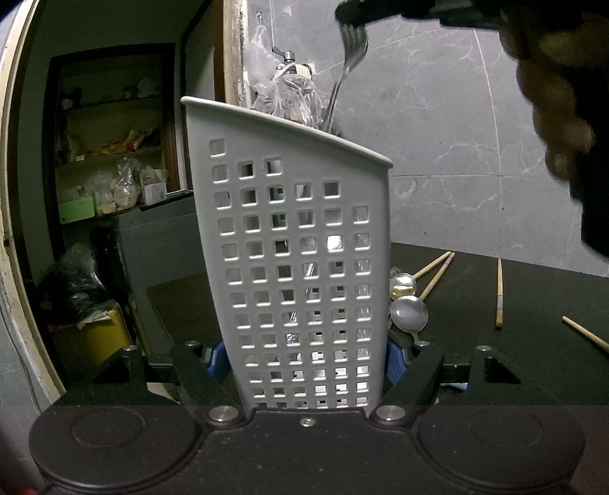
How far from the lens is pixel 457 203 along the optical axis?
0.468m

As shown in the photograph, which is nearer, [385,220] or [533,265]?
[385,220]

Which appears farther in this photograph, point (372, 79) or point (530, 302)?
point (372, 79)

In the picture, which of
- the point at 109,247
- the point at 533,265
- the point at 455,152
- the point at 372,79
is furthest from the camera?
the point at 109,247

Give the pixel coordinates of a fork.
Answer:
(352, 53)

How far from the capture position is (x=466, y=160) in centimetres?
43.2

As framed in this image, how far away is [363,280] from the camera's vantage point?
0.091m

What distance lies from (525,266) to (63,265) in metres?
1.898

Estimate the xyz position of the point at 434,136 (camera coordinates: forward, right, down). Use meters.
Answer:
(0.466, 0.236, -0.238)

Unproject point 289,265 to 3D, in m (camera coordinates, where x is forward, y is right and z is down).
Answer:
(0.089, -0.006, 0.001)

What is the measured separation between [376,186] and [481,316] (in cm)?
23.8

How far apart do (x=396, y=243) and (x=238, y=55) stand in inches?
28.57

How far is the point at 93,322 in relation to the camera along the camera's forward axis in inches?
45.48

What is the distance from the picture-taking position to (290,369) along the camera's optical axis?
0.324 ft

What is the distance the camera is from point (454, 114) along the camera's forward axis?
420 mm

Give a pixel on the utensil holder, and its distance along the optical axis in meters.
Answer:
(297,248), 0.088 meters

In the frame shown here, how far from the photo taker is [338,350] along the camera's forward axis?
0.098m

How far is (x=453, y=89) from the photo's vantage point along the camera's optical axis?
0.403 metres

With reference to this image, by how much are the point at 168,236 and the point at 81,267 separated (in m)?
0.784

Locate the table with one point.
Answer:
[517,359]
